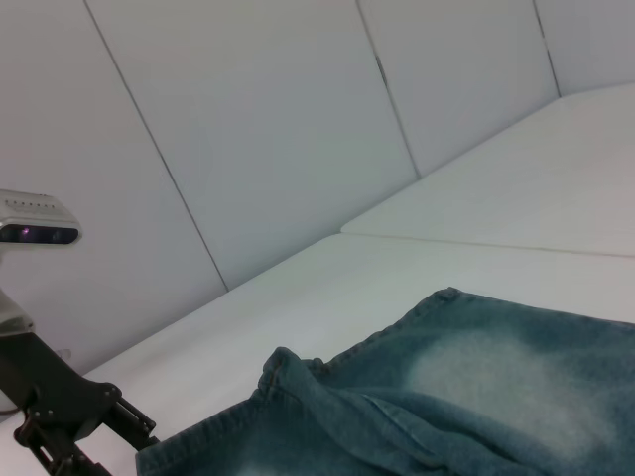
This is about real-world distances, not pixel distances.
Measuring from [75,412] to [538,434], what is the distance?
33.4 centimetres

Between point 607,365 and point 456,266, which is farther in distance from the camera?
point 456,266

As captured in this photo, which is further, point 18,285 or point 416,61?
point 416,61

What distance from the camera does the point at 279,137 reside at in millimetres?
933

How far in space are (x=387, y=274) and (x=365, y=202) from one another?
318mm

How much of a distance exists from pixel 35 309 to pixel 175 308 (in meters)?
0.183

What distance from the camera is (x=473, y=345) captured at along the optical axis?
1.570ft

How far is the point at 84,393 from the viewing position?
1.584 ft

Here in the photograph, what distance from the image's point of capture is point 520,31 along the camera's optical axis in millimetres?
1121

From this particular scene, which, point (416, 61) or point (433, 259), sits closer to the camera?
point (433, 259)

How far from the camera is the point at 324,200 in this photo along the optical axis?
0.978m

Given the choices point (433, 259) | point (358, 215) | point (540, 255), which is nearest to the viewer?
point (540, 255)

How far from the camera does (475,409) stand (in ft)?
1.341

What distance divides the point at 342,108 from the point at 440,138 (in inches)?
7.93

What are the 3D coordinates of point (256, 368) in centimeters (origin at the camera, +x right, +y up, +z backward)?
(-6.9, -13.3, -61.9)

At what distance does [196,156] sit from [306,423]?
525 millimetres

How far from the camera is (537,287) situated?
54.4cm

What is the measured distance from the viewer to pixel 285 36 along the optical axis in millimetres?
920

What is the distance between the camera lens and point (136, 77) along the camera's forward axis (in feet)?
2.733

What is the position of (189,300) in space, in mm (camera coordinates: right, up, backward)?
(-199, -92, -893)

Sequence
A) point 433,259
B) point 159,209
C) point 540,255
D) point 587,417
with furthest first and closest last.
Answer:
1. point 159,209
2. point 433,259
3. point 540,255
4. point 587,417

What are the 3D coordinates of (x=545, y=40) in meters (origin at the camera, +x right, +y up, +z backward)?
(0.419, 0.377, -1.147)

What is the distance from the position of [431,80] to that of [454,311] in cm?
61.4
